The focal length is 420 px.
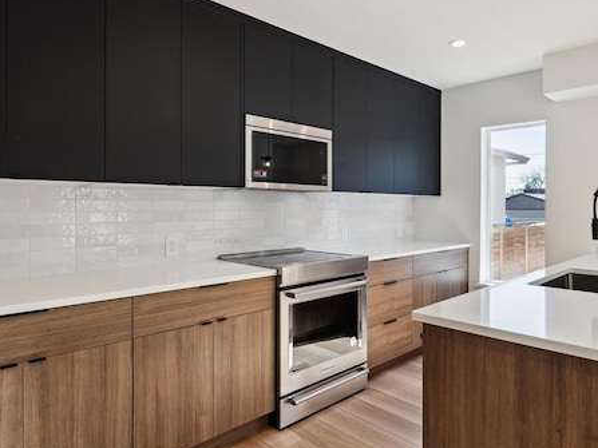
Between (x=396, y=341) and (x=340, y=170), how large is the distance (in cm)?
138

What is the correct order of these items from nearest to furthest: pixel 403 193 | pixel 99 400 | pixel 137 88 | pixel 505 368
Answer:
pixel 505 368
pixel 99 400
pixel 137 88
pixel 403 193

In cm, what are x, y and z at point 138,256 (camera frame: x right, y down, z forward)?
(-91, 18, 252)

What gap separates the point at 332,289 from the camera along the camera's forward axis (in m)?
2.58

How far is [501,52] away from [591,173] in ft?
3.85

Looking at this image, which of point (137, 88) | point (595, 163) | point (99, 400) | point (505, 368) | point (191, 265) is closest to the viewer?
point (505, 368)

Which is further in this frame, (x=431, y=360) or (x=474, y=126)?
(x=474, y=126)

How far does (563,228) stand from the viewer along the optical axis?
126 inches

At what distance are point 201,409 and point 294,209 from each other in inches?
63.3

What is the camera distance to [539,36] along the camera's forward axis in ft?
8.73

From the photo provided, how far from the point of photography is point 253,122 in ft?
8.46

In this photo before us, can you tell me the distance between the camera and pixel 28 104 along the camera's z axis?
1.86m

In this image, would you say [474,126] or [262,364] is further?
[474,126]

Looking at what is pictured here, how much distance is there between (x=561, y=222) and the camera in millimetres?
3216

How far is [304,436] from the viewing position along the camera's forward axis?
2.32 m

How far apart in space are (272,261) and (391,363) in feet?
4.43

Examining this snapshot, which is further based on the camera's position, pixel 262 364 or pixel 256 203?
pixel 256 203

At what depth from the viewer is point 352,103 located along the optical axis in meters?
3.21

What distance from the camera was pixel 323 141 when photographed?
2.98 metres

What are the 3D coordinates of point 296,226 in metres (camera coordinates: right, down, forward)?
(-0.01, 0.02, 3.29)

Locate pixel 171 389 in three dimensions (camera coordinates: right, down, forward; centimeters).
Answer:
(-57, 76, 202)

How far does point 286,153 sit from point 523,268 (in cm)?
249

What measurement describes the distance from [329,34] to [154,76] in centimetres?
121
